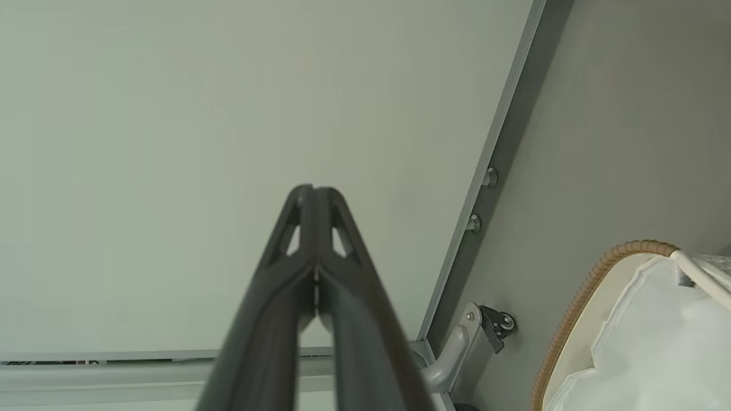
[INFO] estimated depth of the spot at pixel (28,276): 27.2 inches
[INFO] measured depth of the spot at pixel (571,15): 26.9 inches
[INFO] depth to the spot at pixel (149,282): 29.9 inches
